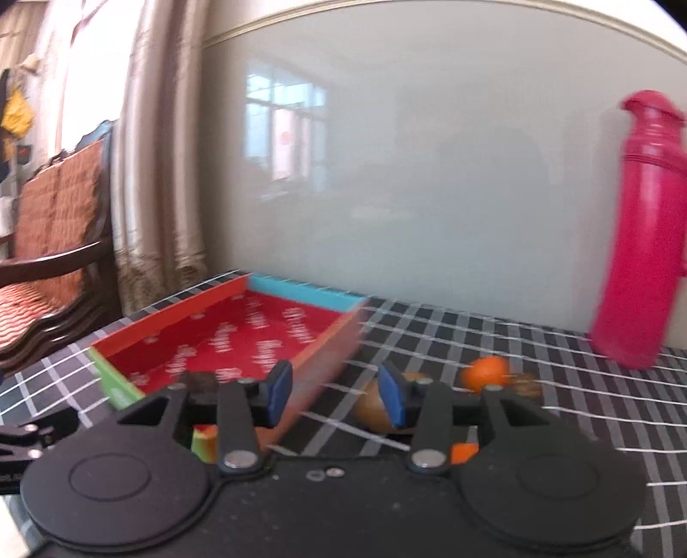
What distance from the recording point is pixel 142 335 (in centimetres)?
28.0

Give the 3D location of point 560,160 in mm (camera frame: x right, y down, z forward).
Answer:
(341, -200, 370)

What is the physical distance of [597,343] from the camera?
0.350 meters

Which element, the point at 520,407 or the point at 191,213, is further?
the point at 191,213

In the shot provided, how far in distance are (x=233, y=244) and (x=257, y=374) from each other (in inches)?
17.46

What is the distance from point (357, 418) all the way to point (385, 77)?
506 millimetres

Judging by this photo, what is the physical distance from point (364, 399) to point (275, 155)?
0.504 meters

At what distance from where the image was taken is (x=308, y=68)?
491mm

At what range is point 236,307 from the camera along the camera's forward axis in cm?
41.0

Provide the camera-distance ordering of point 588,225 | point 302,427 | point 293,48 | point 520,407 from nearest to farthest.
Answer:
1. point 520,407
2. point 302,427
3. point 588,225
4. point 293,48

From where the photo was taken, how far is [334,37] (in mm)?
451

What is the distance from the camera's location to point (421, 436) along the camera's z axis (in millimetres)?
64

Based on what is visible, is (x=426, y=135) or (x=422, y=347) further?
(x=426, y=135)

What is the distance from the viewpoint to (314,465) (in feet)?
0.181

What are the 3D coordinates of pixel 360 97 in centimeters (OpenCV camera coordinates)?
(4.1, -33.0, 47.3)

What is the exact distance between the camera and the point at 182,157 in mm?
574

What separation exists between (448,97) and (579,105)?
0.220 m

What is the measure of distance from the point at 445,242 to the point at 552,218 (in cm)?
18.4

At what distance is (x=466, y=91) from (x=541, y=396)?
442mm

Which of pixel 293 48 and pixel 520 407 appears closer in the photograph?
pixel 520 407

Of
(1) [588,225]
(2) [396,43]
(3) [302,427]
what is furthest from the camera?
(2) [396,43]

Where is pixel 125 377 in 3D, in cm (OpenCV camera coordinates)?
(-21.1, 8.5, 26.1)

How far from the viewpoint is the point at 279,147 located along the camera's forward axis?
22.27 inches
